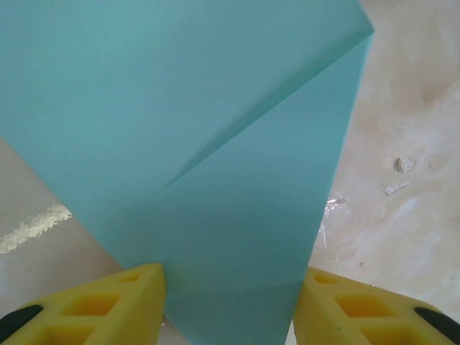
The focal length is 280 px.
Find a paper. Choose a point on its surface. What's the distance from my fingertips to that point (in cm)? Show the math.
Where the fingertips would meet: pixel (227, 278), depth ≈ 9.4 cm
Paper: pixel (184, 123), depth ≈ 8.4 cm
Forward = object depth − fingertip depth = 8.4 − 9.4 = -1.0 cm
Right of the fingertips ≈ -1.3 cm
Down from the fingertips ≈ -4.9 cm
Total distance = √(forward² + right² + down²) = √((-1.0)² + (-1.3)² + (-4.9)²) = 5.2 cm
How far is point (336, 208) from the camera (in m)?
0.110
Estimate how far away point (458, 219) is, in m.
0.123
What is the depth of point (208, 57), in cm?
8.3
